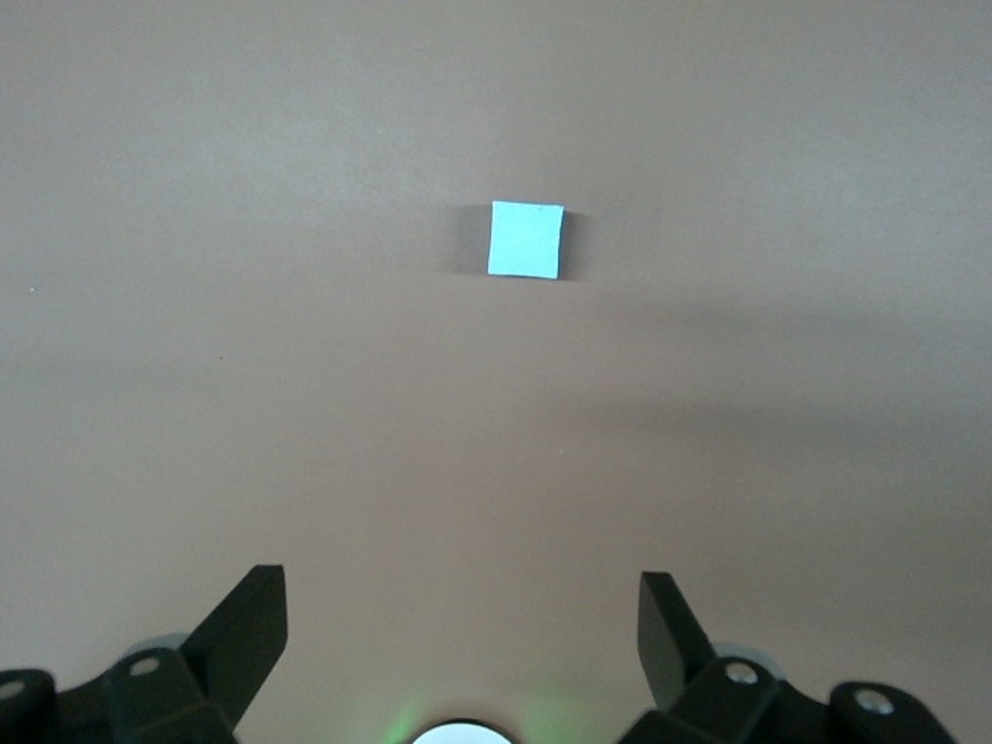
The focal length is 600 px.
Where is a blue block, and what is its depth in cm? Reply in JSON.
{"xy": [524, 244], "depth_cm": 49.5}
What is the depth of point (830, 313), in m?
0.555
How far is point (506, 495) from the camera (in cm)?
61.3
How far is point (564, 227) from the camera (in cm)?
54.9
